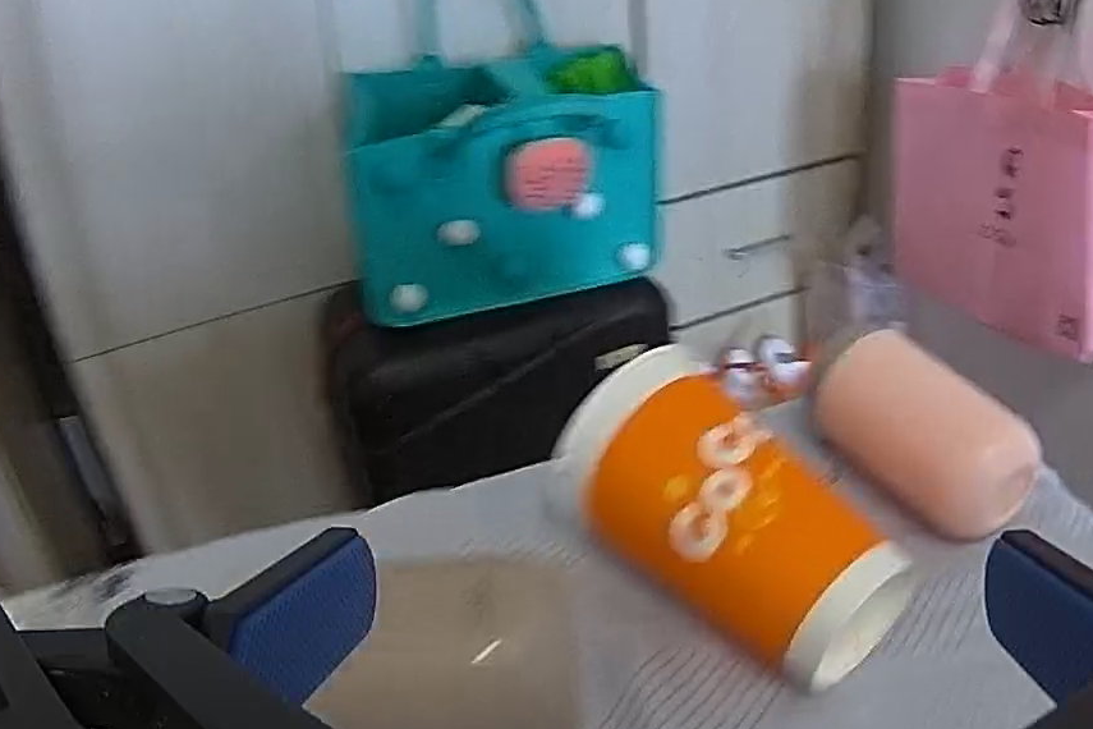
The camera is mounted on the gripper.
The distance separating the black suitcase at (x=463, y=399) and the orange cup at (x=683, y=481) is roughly 571mm.
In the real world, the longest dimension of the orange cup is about 150mm.
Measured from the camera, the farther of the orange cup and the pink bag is the pink bag.
